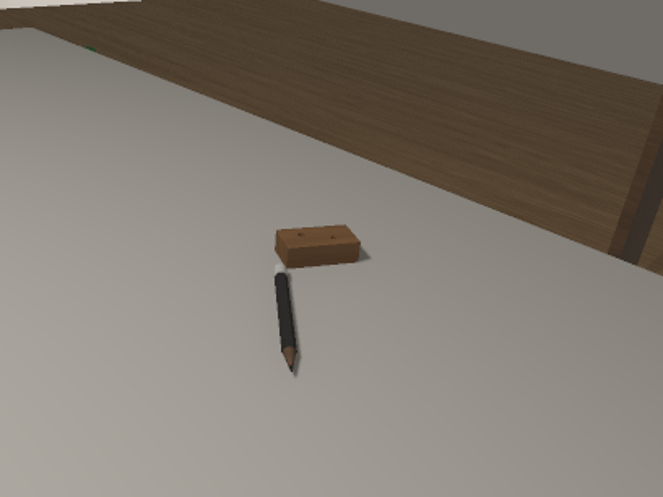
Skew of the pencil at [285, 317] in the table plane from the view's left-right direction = 83 deg
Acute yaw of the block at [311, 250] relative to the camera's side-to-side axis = 21 deg
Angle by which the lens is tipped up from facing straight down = 63 deg
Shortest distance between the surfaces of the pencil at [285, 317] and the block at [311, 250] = 1.0 centimeters
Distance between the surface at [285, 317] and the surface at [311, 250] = 9.8 centimeters
